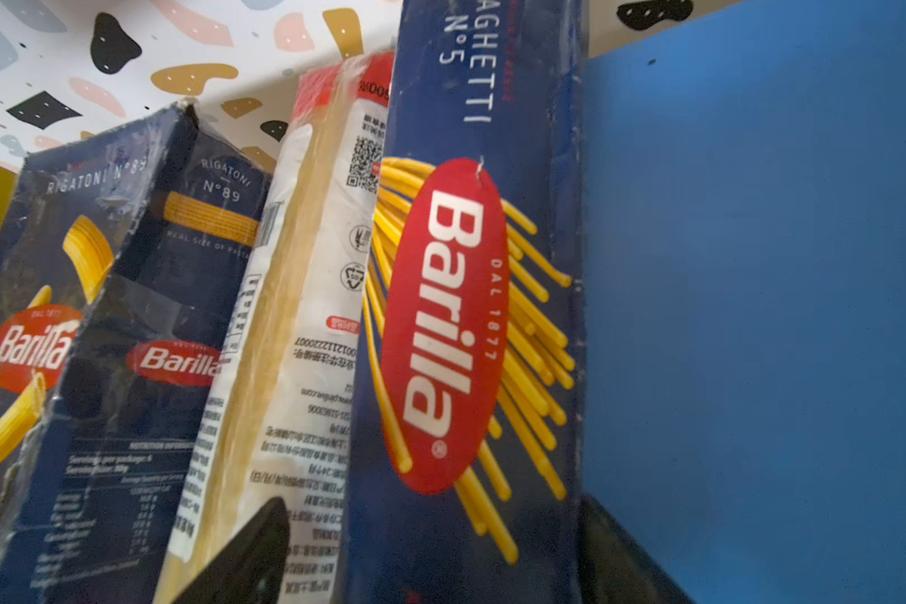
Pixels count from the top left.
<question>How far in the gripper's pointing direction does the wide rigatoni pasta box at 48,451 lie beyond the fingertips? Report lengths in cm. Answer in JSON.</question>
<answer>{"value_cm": 2.4}</answer>
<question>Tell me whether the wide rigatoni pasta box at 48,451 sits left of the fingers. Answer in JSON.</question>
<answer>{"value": true}</answer>
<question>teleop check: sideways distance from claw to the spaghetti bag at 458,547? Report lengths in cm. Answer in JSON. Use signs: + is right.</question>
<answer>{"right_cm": 0.8}</answer>
